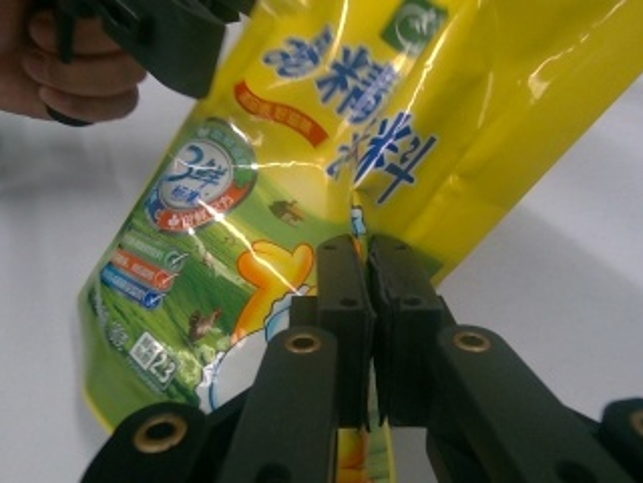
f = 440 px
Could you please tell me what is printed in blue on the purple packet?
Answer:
The packet is yellow and green, with Chinese characters in blue.
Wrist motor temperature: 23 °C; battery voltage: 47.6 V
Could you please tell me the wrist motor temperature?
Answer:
The wrist motor temperature is 23 °C.
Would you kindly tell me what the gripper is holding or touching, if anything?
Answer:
The gripper's jaws appear to be gripping a shiny, printed plastic pouch.
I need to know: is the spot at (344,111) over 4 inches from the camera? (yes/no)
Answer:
yes
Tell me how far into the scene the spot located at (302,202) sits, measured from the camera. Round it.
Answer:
Depth: 5 inches.
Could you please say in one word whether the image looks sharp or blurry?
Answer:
Blurry
